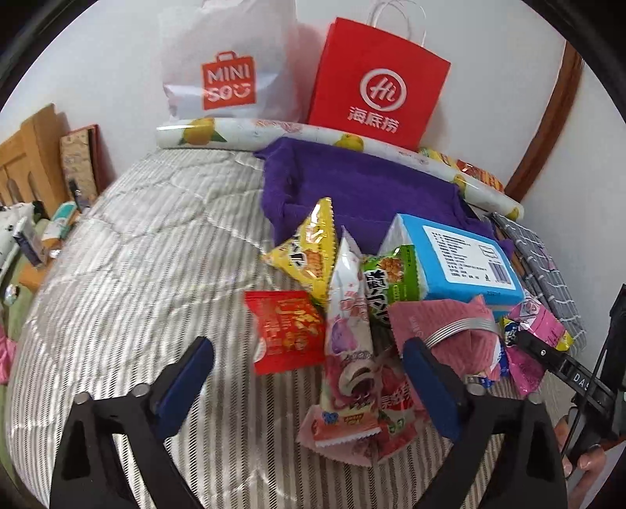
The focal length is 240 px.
Compute the depth of the surface at 477,146 in camera coordinates.
Options: 10.0 inches | 19.1 inches
-> 19.1 inches
Is the surface at 383,427 farther from the camera than the surface at 411,297?
Options: Yes | No
-> No
I need to know which is nearer the camera, the surface at 134,269 or the surface at 287,167.
Options: the surface at 134,269 | the surface at 287,167
-> the surface at 134,269
